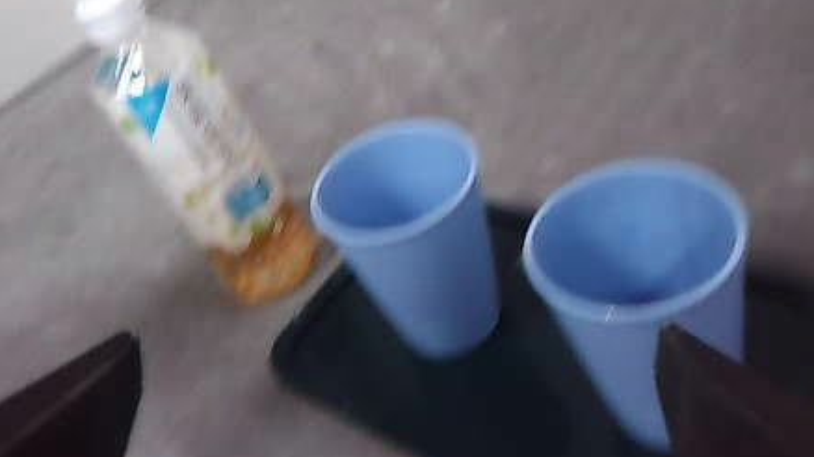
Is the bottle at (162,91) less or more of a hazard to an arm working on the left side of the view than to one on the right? more
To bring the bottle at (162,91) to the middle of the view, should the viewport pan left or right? left
